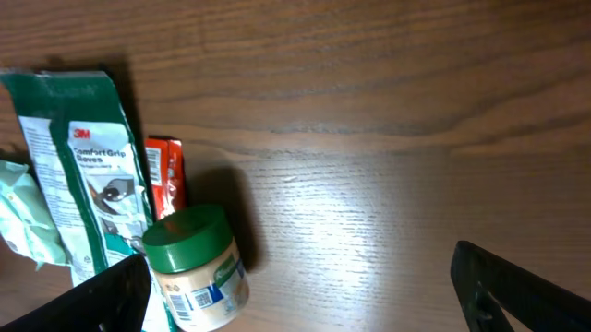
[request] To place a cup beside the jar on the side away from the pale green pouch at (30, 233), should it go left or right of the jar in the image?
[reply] Right
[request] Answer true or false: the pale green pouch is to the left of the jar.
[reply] True
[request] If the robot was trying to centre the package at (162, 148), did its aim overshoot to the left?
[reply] No
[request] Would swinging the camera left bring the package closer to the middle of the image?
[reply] Yes
